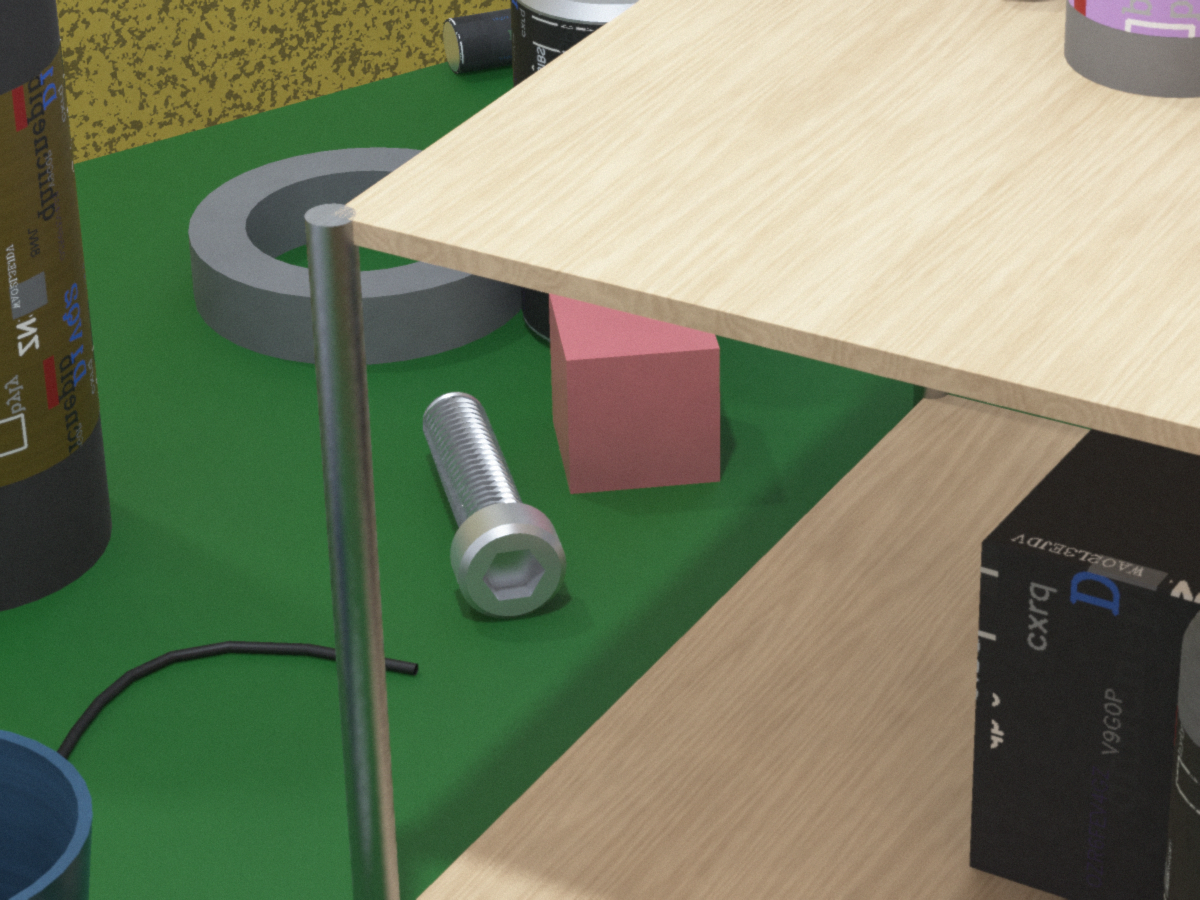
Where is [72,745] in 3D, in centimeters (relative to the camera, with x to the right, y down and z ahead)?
(-14.1, 7.9, 92.7)

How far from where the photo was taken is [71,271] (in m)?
0.969

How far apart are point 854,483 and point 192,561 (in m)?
0.196

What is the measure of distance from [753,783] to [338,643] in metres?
0.146

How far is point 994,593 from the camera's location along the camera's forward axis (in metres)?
0.822

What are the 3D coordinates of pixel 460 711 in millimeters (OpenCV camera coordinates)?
(-38, 71, 941)

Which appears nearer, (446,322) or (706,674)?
(706,674)

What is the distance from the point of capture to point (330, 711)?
0.942 meters

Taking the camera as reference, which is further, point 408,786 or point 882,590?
point 882,590

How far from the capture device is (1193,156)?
0.766m

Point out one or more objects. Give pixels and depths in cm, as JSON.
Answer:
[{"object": "bolt", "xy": [490, 515], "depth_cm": 97.1}]

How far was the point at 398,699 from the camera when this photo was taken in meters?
0.946

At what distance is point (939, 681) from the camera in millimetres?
938

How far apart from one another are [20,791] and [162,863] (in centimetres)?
11.2

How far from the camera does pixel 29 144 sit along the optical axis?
93.6 cm

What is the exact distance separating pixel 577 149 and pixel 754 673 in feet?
0.707

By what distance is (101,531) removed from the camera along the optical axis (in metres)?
1.013

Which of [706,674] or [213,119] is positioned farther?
[213,119]
